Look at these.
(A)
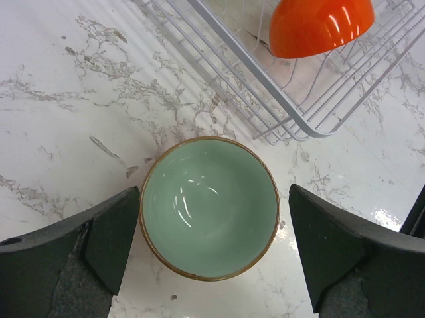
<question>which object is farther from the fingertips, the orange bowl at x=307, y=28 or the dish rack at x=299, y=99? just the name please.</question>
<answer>dish rack</answer>
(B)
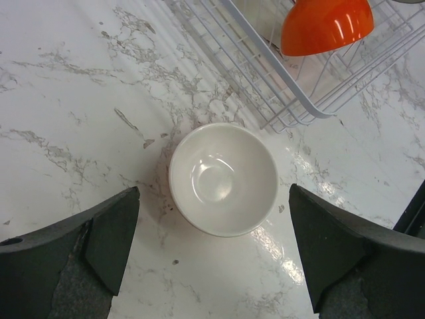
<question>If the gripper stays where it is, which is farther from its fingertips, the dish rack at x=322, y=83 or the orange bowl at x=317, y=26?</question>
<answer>dish rack</answer>
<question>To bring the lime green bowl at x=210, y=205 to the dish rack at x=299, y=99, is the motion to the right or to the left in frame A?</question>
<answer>right</answer>
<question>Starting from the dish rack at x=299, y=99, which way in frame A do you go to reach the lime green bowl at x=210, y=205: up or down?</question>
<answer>down</answer>
